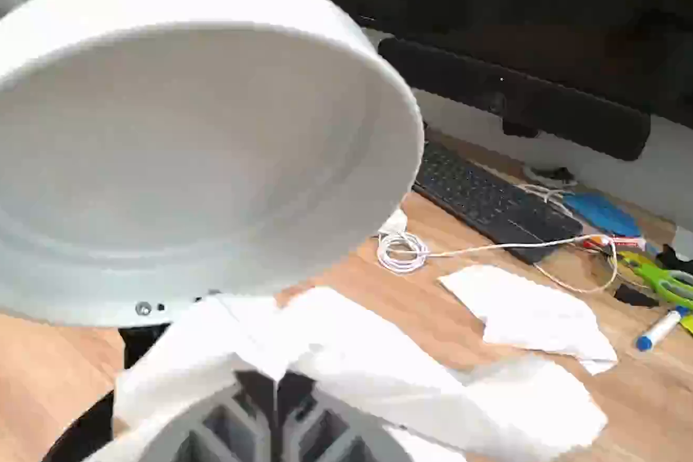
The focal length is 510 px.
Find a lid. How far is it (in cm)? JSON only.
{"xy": [162, 133], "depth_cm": 19.4}
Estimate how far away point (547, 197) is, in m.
0.851
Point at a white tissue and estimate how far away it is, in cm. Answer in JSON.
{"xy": [521, 314], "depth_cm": 59.4}
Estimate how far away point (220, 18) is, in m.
0.107
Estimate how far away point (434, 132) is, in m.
1.070
